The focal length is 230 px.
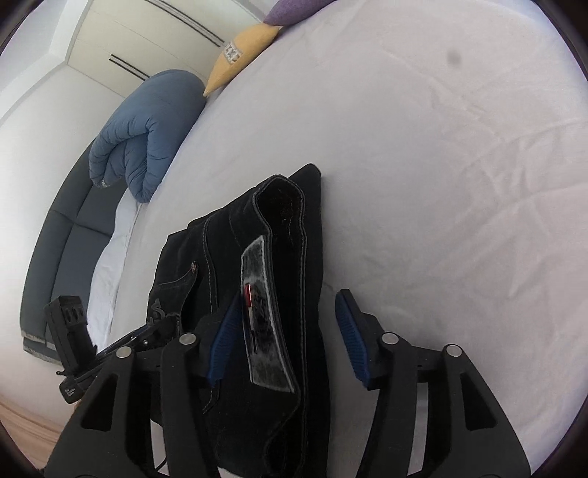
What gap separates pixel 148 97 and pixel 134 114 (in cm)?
16.1

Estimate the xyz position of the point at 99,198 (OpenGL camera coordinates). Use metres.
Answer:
(-1.453, 0.365, -1.230)

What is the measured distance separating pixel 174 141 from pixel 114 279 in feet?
2.556

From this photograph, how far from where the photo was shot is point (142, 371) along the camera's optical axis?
0.062 meters

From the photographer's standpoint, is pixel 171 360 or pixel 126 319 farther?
pixel 126 319

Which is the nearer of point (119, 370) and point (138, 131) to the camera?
point (119, 370)

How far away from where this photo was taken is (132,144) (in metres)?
0.700

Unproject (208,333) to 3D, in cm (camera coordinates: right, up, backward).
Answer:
(-3.4, -3.5, -8.3)

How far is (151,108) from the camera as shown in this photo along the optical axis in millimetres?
669

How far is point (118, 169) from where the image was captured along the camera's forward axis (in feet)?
2.537

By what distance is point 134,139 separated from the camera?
2.271 ft

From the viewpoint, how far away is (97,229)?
1184mm

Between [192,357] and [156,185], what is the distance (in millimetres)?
955

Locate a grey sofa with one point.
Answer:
(63, 243)

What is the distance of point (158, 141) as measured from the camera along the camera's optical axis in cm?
70.0

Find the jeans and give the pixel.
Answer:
[279, 235]

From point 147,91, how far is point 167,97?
140 millimetres

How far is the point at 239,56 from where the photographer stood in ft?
2.062
